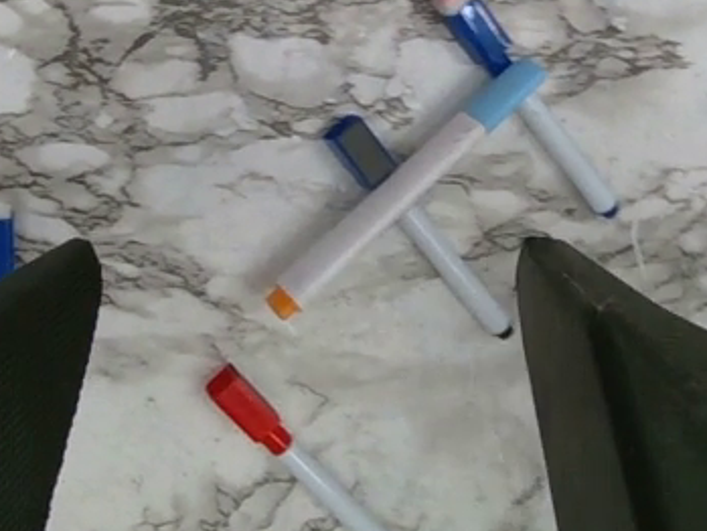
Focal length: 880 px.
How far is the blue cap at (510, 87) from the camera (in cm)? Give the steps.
Actual size ~ 2.9 cm
Edges: (477, 120), (535, 63)
Size in pixels = sqrt((535 - 477)**2 + (120 - 63)**2) = 81 px
Depth = focal length * actual size / size in pixels = 880 * 2.9 / 81 = 31.5 cm
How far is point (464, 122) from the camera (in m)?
0.297
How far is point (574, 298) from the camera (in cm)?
11.5
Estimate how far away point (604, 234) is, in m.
0.346
